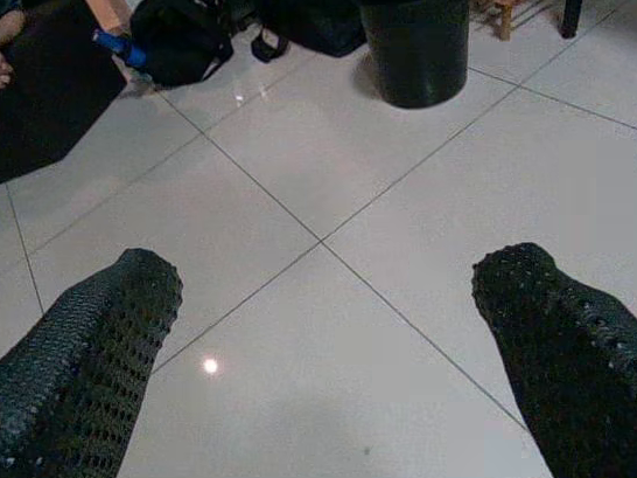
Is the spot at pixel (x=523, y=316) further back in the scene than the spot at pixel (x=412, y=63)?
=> No.
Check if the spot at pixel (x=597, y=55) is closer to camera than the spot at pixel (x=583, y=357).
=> No.
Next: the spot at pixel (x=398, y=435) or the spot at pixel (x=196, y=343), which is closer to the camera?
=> spot at pixel (x=398, y=435)
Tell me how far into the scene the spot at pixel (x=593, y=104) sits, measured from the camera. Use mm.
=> 908
